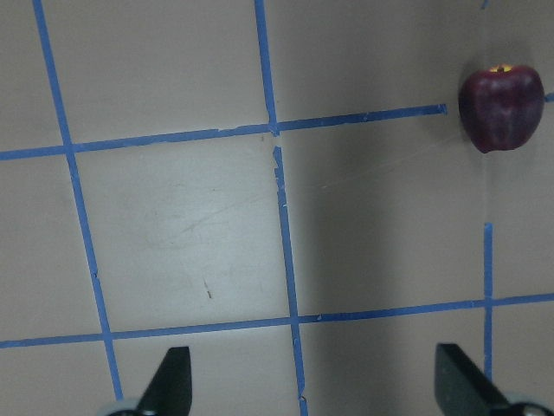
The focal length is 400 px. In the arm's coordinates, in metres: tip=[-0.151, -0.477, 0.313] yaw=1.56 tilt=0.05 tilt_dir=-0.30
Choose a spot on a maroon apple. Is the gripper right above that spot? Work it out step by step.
Maroon apple: at (500, 99)
Going straight down, the gripper lands at: (295, 215)
Offset right in the image ≈ 0.199 m
Offset up in the image ≈ 0.120 m
Image right, in the arm's axes = (cos(yaw), sin(yaw)) = (cos(1.56), sin(1.56)) = (0.011, 1.000)
Image up, in the arm's axes = (-sin(yaw), cos(yaw)) = (-1.000, 0.011)
Move = offset right × image right + offset up × image up = 0.199 × (0.011, 1.000) + 0.120 × (-1.000, 0.011) = (-0.118, 0.200) m
Goal = tip + move = (-0.151, -0.477) + (-0.118, 0.200) = (-0.269, -0.277) m
Distance to move = √((-0.118)² + 0.200²) = 0.232 m
Lined up (within 0.02 m)? 0.232 ≥ 0.02, so no
